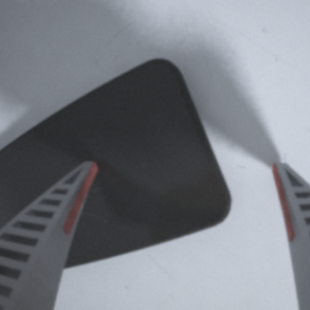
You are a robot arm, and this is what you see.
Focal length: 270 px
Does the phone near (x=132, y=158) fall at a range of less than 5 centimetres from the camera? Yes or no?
no

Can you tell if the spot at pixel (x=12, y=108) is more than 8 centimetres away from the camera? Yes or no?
yes

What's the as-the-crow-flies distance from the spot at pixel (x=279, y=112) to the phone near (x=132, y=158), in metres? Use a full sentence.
The phone near (x=132, y=158) lies at a distance from the spot at pixel (x=279, y=112) of about 0.061 metres.

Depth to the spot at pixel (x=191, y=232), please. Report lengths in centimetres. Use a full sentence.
The camera is separated from the spot at pixel (x=191, y=232) by 10.4 centimetres.

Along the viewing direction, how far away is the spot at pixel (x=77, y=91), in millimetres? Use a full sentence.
In this image, the depth of the spot at pixel (x=77, y=91) is roughly 123 millimetres.

